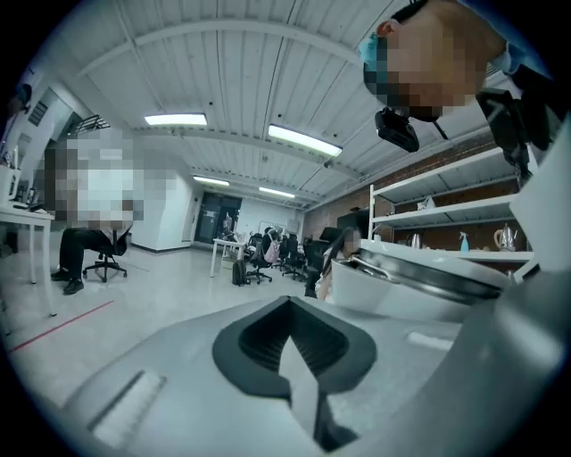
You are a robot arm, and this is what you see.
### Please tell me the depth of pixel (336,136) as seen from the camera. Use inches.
Approximately 77.9 inches.

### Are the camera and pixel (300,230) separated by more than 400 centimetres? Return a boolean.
True

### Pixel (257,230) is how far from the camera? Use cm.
Approximately 474.8 centimetres.

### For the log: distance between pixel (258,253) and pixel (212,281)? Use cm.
Approximately 96.5 centimetres.

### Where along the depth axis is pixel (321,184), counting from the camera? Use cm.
Approximately 393.3 centimetres.

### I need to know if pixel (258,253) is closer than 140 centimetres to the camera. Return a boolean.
False

